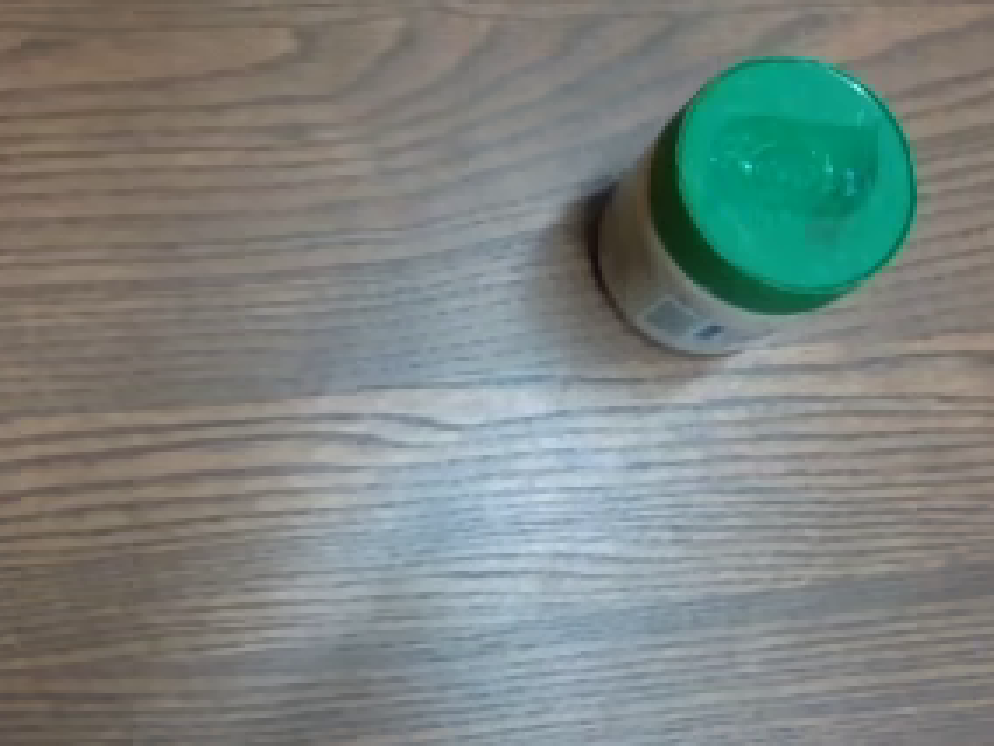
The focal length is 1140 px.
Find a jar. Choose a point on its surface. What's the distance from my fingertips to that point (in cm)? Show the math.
Where the fingertips would meet: pixel (462, 644), depth ≈ 9.5 cm
Jar: pixel (768, 197), depth ≈ 28.7 cm
Ahead = object depth − fingertip depth = 28.7 − 9.5 = 19.2 cm
Right of the fingertips ≈ 7.5 cm
Down from the fingertips ≈ -4.5 cm
Distance = √(ahead² + right² + down²) = √(19.2² + 7.5² + (-4.5)²) = 21.1 cm
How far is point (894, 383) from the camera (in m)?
0.368
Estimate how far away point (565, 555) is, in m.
0.339
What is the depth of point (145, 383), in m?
0.337
